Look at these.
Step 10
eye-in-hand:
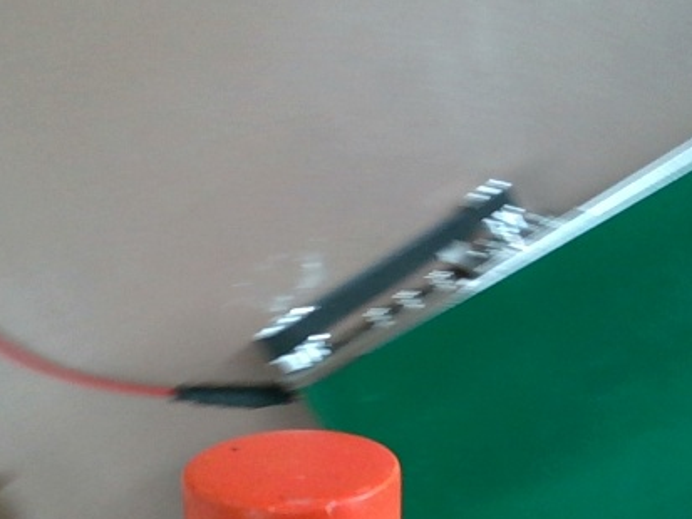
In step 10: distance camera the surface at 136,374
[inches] 12.6
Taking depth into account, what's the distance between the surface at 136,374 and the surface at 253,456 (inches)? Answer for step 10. 7.8
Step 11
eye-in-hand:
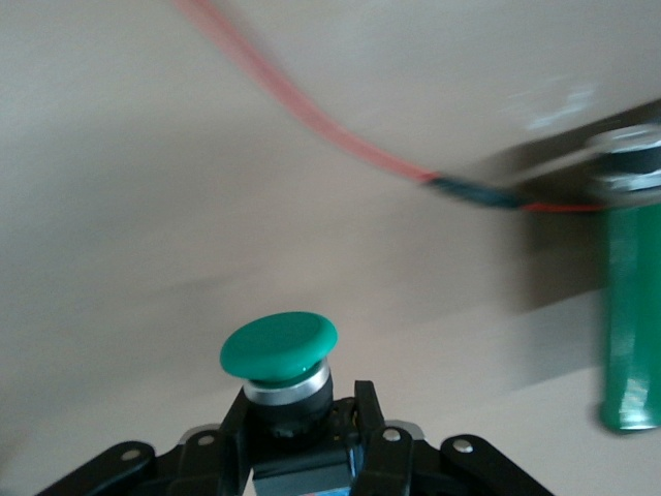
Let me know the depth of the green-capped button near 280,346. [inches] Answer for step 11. 5.3
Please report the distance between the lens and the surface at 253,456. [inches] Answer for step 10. 5.6
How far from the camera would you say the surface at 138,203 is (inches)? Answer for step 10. 12.4
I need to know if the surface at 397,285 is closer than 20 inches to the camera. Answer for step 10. yes
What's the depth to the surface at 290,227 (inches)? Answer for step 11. 8.8
